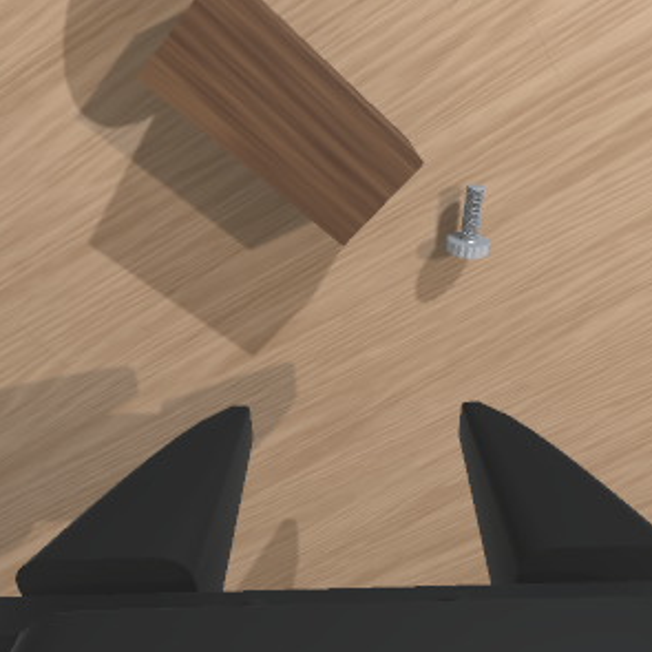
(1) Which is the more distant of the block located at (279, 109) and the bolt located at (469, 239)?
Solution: the bolt
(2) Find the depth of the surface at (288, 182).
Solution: 12.9cm
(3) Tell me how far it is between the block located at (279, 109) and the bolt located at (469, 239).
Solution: 7.9cm
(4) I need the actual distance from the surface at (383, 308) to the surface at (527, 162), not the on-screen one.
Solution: 7.3cm
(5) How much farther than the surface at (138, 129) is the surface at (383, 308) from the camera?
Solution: 3.3cm
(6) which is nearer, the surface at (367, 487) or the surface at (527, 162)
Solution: the surface at (527, 162)
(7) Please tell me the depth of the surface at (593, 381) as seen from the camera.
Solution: 20.6cm
